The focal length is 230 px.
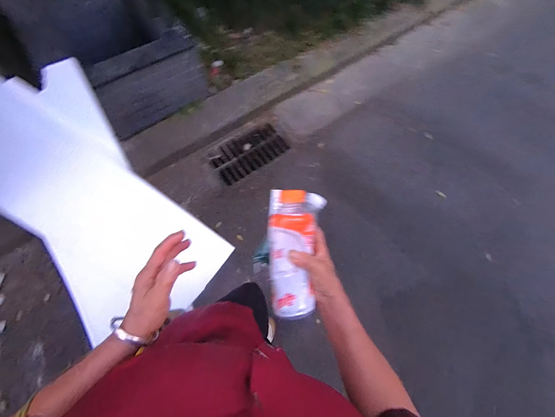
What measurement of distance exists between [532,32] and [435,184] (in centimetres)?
111.4

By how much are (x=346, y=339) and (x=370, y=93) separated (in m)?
1.677

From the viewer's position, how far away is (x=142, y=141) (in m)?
1.240

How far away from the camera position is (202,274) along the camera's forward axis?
1.082 m

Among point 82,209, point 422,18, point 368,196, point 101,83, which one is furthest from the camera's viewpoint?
point 422,18

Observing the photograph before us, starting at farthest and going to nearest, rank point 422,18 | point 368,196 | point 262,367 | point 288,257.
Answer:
point 422,18 → point 368,196 → point 288,257 → point 262,367

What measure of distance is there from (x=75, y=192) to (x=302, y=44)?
5.122ft

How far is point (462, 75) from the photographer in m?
1.594

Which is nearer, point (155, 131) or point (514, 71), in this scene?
point (155, 131)

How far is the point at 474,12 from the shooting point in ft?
5.721

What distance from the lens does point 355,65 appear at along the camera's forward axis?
1.616 metres

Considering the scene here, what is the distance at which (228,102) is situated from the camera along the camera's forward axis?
142.2 cm

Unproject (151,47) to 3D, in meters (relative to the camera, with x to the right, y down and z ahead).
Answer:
(-0.579, -0.739, 1.076)

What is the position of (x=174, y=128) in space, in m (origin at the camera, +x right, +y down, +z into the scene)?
(-0.586, -0.453, 1.326)

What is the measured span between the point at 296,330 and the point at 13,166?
1506 mm

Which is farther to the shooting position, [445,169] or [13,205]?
[445,169]

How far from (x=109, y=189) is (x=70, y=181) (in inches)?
6.15

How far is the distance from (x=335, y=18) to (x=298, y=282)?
2003mm

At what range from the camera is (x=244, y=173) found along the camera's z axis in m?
1.390

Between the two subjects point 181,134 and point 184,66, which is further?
point 181,134

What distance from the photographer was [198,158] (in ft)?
4.510

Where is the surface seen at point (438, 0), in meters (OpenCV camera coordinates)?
(1.174, -1.515, 1.701)

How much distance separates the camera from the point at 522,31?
148.9 cm
